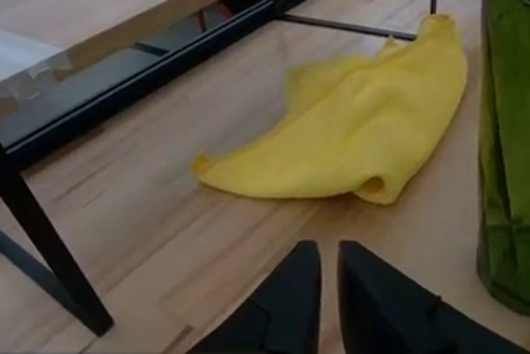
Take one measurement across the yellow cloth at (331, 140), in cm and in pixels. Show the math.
True size ≈ 21.0 cm
Edge pixels: (214, 186), (463, 89)
Size in the image = √((463 − 214)² + (186 − 89)²) = 267 px
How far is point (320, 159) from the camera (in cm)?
31.7
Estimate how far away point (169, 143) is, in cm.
40.5
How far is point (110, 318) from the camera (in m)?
0.265
